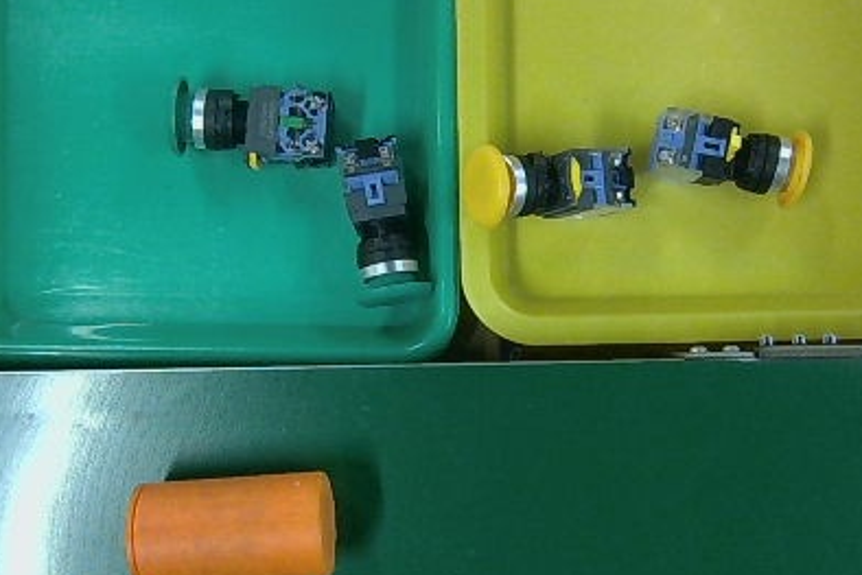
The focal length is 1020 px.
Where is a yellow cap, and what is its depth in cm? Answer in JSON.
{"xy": [486, 184], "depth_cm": 47.0}
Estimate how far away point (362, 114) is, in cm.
52.0
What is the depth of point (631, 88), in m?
0.521
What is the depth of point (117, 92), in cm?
51.7
